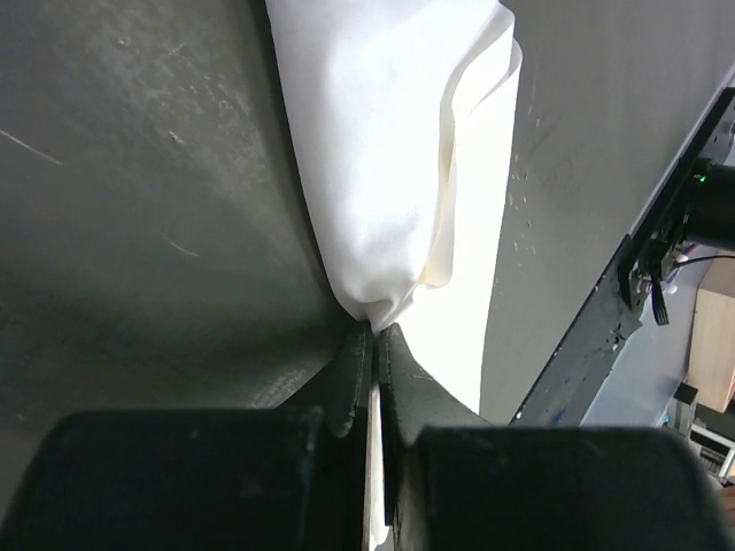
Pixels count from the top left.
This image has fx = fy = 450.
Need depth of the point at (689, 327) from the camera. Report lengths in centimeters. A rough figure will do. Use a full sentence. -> The camera is separated from the point at (689, 327) by 59 centimeters.
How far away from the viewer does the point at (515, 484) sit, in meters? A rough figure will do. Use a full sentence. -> The point at (515, 484) is at a depth of 0.03 meters.
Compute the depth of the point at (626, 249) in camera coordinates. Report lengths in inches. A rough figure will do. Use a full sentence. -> The camera sees the point at (626, 249) at a depth of 13 inches.
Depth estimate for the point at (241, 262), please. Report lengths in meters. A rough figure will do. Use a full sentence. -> From where the picture was taken, the point at (241, 262) is about 0.11 meters away.
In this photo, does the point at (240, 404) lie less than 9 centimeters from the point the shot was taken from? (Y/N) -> N
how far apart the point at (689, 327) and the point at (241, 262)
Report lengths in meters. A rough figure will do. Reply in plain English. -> Straight-line distance, the point at (689, 327) to the point at (241, 262): 0.67 meters.
